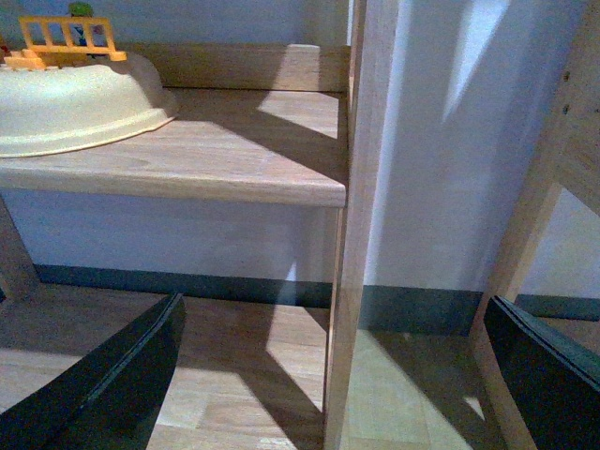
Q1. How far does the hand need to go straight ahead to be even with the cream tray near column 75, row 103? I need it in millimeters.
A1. 205

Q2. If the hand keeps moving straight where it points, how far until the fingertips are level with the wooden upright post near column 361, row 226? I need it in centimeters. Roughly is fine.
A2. 14

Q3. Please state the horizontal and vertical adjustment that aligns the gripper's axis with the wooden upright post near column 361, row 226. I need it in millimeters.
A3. 32 to the right and 53 down

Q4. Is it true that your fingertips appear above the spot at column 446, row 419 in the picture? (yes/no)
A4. yes

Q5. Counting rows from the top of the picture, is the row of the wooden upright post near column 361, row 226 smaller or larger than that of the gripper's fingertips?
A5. smaller

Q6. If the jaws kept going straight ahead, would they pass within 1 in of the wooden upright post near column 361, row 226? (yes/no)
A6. no

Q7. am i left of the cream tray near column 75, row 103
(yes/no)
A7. no

